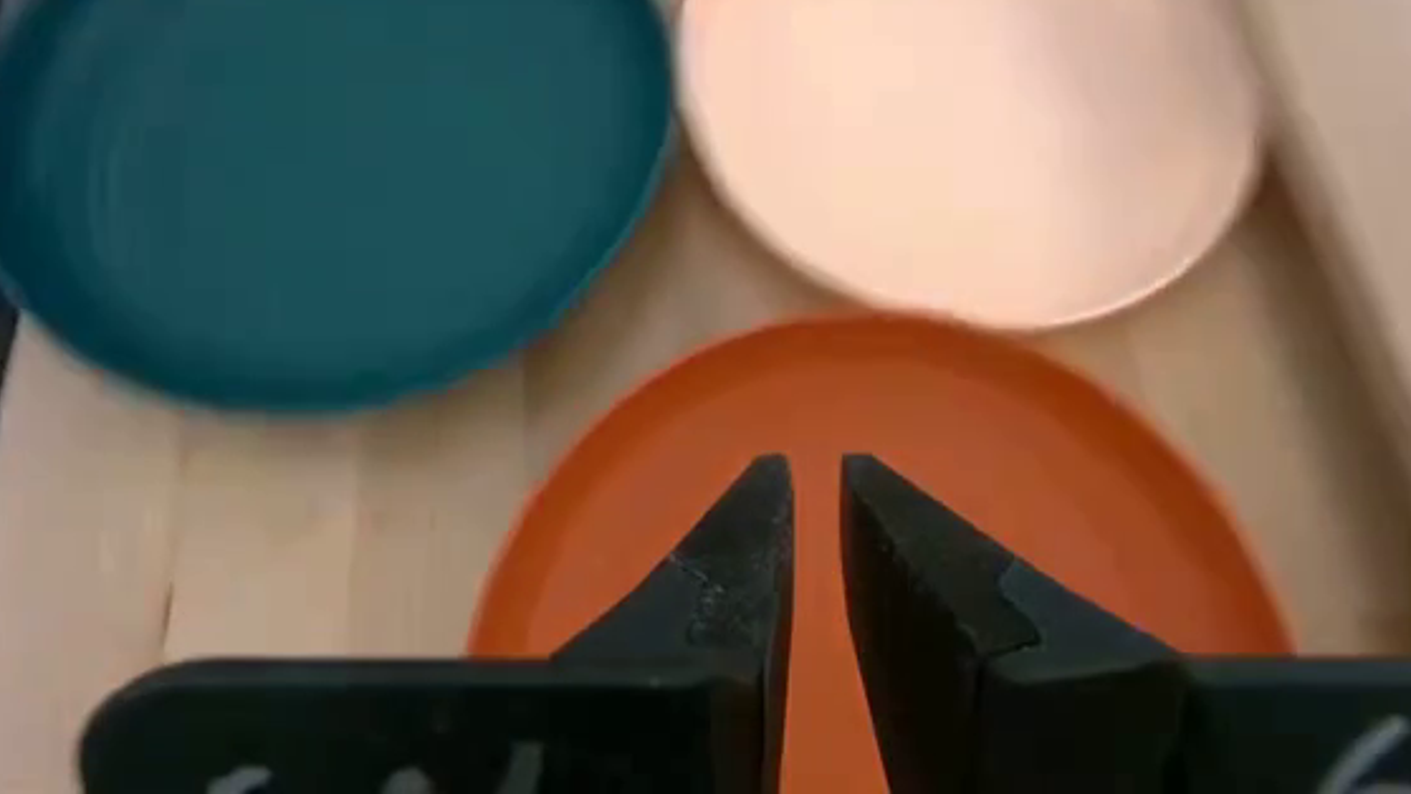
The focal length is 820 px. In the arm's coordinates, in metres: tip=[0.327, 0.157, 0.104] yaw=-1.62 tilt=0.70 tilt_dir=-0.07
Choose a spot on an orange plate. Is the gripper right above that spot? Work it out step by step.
Orange plate: at (1005, 466)
Going straight down, the gripper lands at: (777, 557)
Gap right in the image ≈ 0.063 m
Gap up in the image ≈ 0.023 m
Image right, in the arm's axes = (cos(yaw), sin(yaw)) = (cos(-1.62), sin(-1.62)) = (-0.049, -0.999)
Image up, in the arm's axes = (-sin(yaw), cos(yaw)) = (0.999, -0.049)
Move = gap right × image right + gap up × image up = 0.063 × (-0.049, -0.999) + 0.023 × (0.999, -0.049) = (0.020, -0.064) m
New position = tip + move = (0.327, 0.157) + (0.020, -0.064) = (0.347, 0.093) m
Distance to move = √(0.020² + (-0.064)²) = 0.067 m
Lined up (within 0.02 m)? 0.067 ≥ 0.02, so no
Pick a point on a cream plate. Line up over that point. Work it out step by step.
Cream plate: at (969, 99)
Going straight down, the gripper lands at: (777, 557)
Gap right in the image ≈ 0.063 m
Gap up in the image ≈ 0.141 m
Image right, in the arm's axes = (cos(yaw), sin(yaw)) = (cos(-1.62), sin(-1.62)) = (-0.049, -0.999)
Image up, in the arm's axes = (-sin(yaw), cos(yaw)) = (0.999, -0.049)
Move = gap right × image right + gap up × image up = 0.063 × (-0.049, -0.999) + 0.141 × (0.999, -0.049) = (0.138, -0.070) m
New position = tip + move = (0.327, 0.157) + (0.138, -0.070) = (0.465, 0.087) m
Distance to move = √(0.138² + (-0.070)²) = 0.155 m
Already lined up (within 0.02 m)? 0.155 ≥ 0.02, so no
